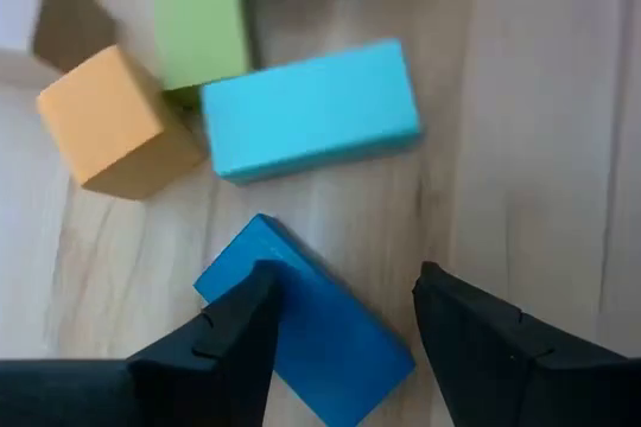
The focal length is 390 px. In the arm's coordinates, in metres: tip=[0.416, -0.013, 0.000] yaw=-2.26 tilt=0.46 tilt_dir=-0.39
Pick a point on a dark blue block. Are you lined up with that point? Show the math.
Dark blue block: pixel (324, 338)
Going straight down, the gripper lands at: (345, 284)
Error right in the picture ~ -0.005 m
Error up in the picture ~ -0.012 m
Picture right, in the arm's axes = (cos(yaw), sin(yaw)) = (cos(-2.26), sin(-2.26)) = (-0.636, -0.772)
Picture up, in the arm's axes = (-sin(yaw), cos(yaw)) = (0.772, -0.636)
Move = error right * picture right + error up * picture up = -0.005 * (-0.636, -0.772) + (-0.012) * (0.772, -0.636) = (-0.006, 0.011) m
New position = tip + move = (0.416, -0.013) + (-0.006, 0.011) = (0.410, -0.002) m
Length of the move = sqrt((-0.006)**2 + 0.011**2) = 0.013 m
Lined up (within 0.02 m)? 0.013 < 0.02, so yes
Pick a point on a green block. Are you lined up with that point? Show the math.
Green block: pixel (202, 43)
Going straight down, the gripper lands at: (345, 284)
Error right in the picture ~ -0.035 m
Error up in the picture ~ 0.063 m
Picture right, in the arm's axes = (cos(yaw), sin(yaw)) = (cos(-2.26), sin(-2.26)) = (-0.636, -0.772)
Picture up, in the arm's axes = (-sin(yaw), cos(yaw)) = (0.772, -0.636)
Move = error right * picture right + error up * picture up = -0.035 * (-0.636, -0.772) + 0.063 * (0.772, -0.636) = (0.071, -0.013) m
New position = tip + move = (0.416, -0.013) + (0.071, -0.013) = (0.487, -0.026) m
Length of the move = sqrt(0.071**2 + (-0.013)**2) = 0.072 m
Lined up (within 0.02 m)? 0.072 >= 0.02, so no
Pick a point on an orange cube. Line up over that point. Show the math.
Orange cube: pixel (116, 125)
Going straight down, the gripper lands at: (345, 284)
Error right in the picture ~ -0.050 m
Error up in the picture ~ 0.039 m
Picture right, in the arm's axes = (cos(yaw), sin(yaw)) = (cos(-2.26), sin(-2.26)) = (-0.636, -0.772)
Picture up, in the arm's axes = (-sin(yaw), cos(yaw)) = (0.772, -0.636)
Move = error right * picture right + error up * picture up = -0.050 * (-0.636, -0.772) + 0.039 * (0.772, -0.636) = (0.062, 0.014) m
New position = tip + move = (0.416, -0.013) + (0.062, 0.014) = (0.478, 0.001) m
Length of the move = sqrt(0.062**2 + 0.014**2) = 0.064 m
Lined up before moving (within 0.02 m)? 0.064 >= 0.02, so no
